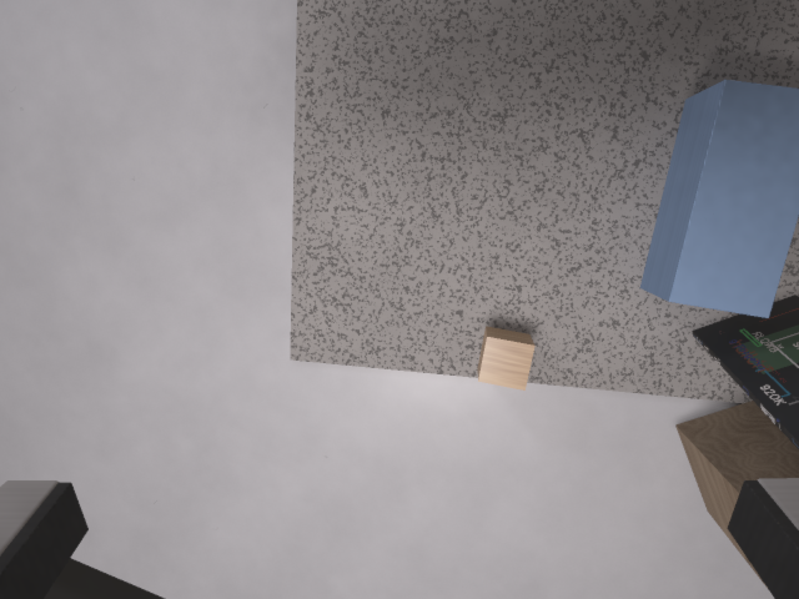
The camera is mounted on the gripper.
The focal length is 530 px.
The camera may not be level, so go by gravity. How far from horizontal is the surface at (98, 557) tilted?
0°.

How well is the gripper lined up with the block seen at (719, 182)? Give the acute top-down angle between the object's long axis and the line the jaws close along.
81°.

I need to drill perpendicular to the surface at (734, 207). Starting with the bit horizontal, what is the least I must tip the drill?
90°.

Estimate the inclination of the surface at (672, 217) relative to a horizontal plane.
90°.

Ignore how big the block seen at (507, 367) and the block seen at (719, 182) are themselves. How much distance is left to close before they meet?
2.9 in.

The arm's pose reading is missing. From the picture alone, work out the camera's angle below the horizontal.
78°.

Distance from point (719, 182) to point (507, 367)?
6.0 in.

